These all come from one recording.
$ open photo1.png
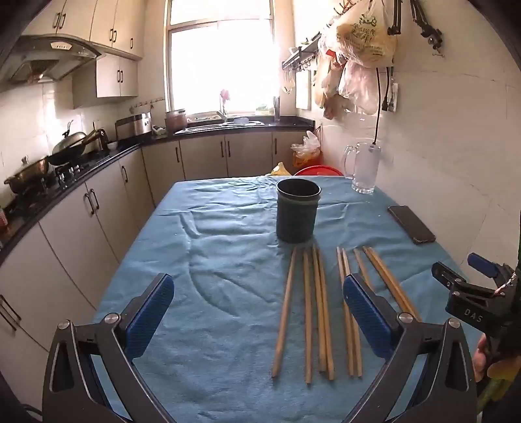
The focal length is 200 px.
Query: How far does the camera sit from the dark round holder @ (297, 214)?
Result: 34.6 cm
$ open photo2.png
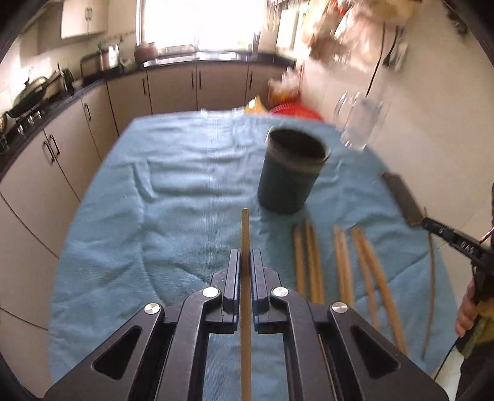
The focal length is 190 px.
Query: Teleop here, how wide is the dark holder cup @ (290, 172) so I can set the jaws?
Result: 7.2 cm
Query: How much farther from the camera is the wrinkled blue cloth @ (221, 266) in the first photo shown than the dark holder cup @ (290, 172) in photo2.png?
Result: 11.2 cm
